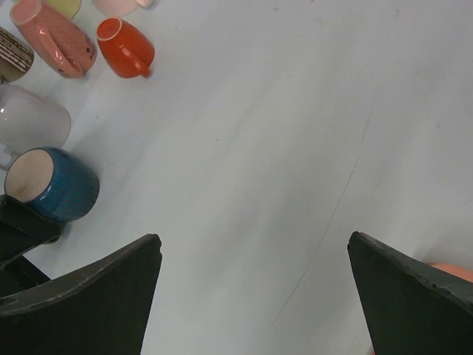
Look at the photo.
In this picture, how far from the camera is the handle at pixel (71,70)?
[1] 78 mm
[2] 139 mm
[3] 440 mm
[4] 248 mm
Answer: [3] 440 mm
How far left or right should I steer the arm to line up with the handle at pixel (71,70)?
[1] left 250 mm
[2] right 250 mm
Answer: [1] left 250 mm
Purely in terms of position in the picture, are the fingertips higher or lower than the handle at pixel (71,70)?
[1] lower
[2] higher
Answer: [1] lower
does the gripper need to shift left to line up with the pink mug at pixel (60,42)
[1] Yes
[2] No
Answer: [1] Yes
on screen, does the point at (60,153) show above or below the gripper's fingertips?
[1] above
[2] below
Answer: [1] above
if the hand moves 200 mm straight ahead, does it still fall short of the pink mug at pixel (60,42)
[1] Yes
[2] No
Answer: [1] Yes
